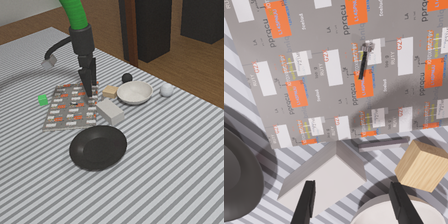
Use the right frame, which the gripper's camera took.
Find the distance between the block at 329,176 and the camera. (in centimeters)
17.3 centimeters
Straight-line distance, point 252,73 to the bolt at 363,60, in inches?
3.9 inches
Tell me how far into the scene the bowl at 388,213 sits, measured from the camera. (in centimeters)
23.5 centimeters
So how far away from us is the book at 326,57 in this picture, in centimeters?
15.1 centimeters
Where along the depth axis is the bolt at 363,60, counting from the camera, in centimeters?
14.6 centimeters
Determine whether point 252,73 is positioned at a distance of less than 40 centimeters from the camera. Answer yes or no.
Yes
